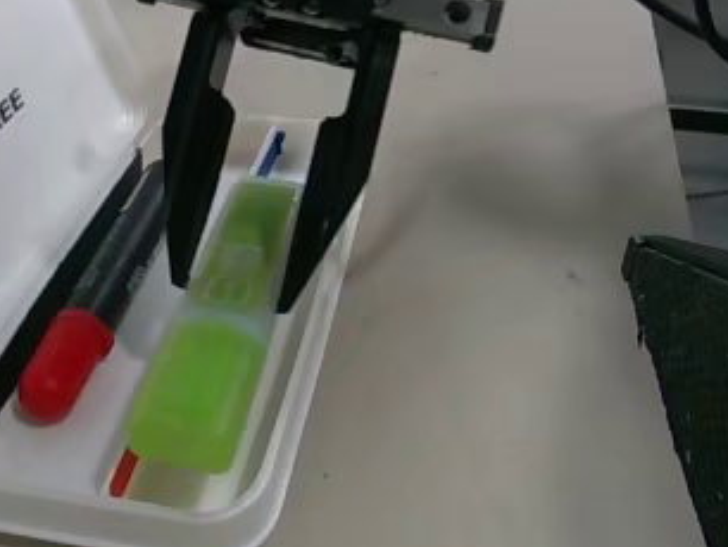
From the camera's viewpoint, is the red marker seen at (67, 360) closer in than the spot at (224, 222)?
Yes
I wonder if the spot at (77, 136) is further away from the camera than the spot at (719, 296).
Yes
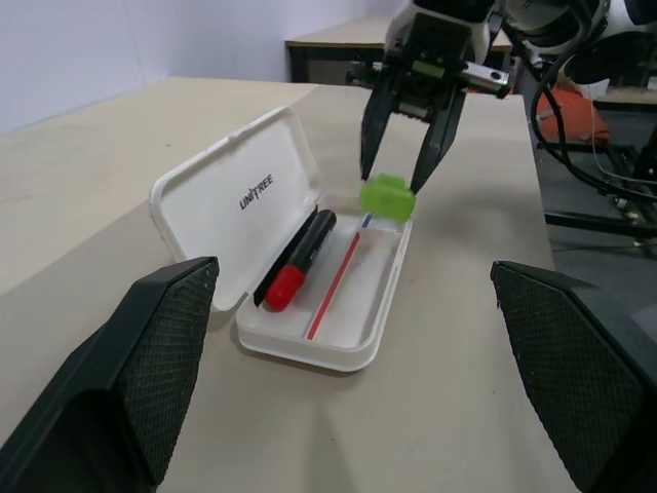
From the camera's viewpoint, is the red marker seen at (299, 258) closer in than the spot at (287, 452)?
No
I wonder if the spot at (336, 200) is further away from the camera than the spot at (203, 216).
Yes
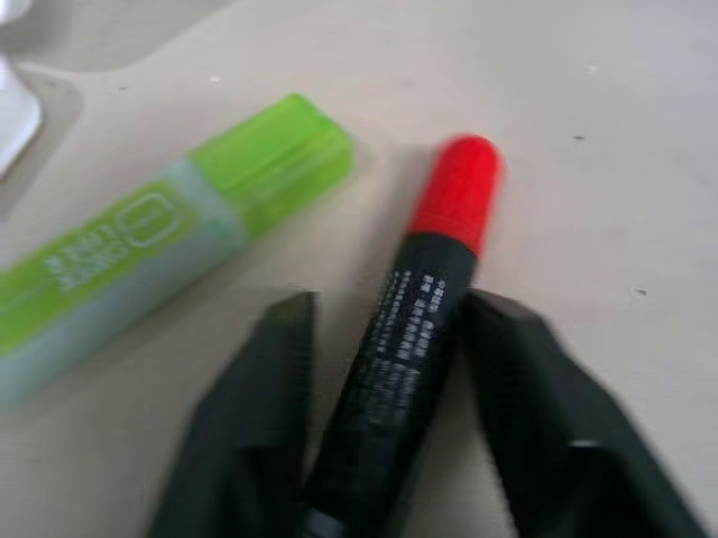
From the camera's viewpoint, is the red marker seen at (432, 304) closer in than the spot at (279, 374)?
No
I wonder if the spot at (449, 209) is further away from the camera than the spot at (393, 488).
Yes
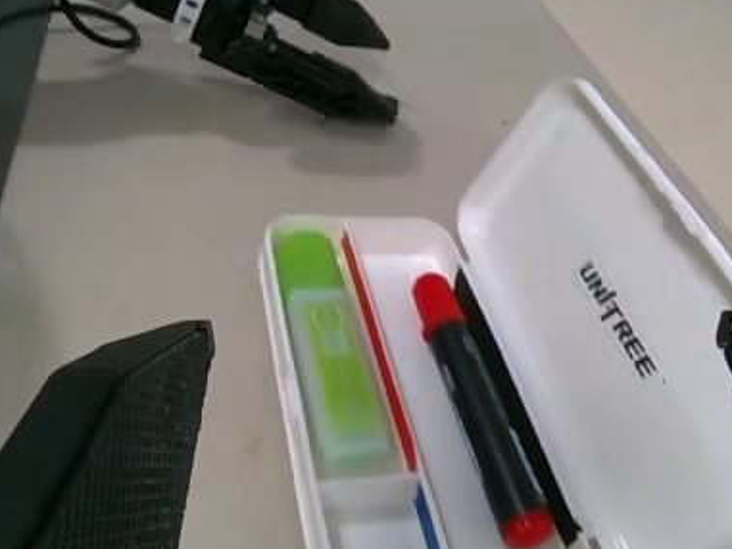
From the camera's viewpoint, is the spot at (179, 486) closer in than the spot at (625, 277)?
Yes
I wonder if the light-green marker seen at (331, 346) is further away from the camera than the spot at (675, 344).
Yes
